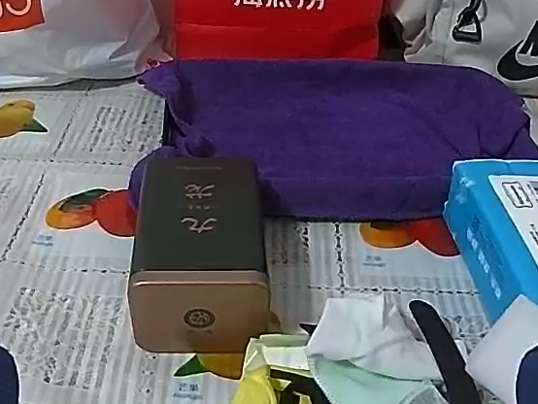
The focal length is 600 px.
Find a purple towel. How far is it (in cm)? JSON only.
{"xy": [346, 139], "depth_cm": 55.1}
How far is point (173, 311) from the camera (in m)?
0.332
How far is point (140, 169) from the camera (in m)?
0.446
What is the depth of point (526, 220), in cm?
38.3
